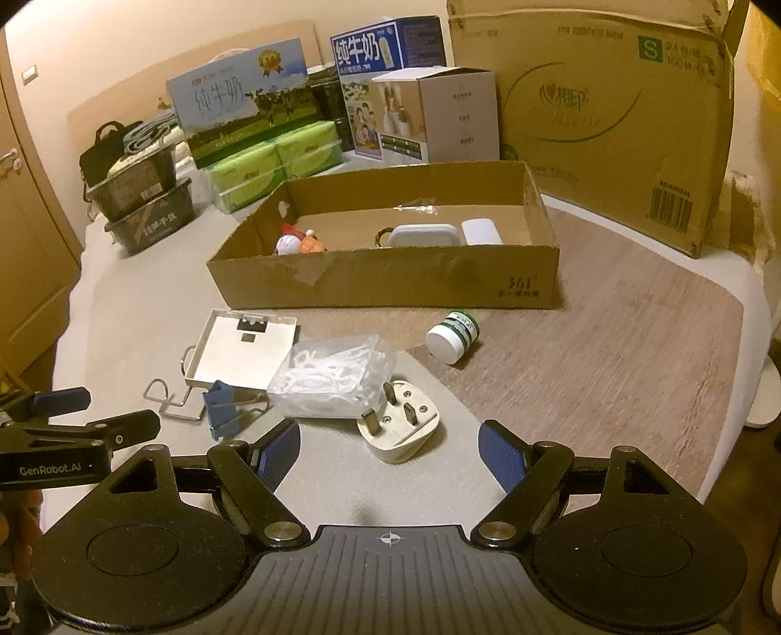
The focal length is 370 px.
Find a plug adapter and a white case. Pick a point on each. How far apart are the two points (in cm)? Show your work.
Plug adapter: at (400, 427), depth ≈ 22.6 cm
White case: at (424, 235), depth ≈ 29.9 cm
Offset across the image ≈ 14.5 cm
Depth offset = 29.9 - 22.6 = 7.3 cm
Total distance = sqrt(offset across the image^2 + depth offset^2) = sqrt(14.5^2 + 7.3^2) = 16.2 cm
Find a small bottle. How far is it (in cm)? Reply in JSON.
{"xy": [452, 337], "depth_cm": 26.2}
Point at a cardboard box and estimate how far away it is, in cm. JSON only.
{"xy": [380, 281], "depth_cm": 31.1}
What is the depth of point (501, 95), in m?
0.413
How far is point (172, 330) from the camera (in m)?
0.371
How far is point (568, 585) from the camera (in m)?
0.041
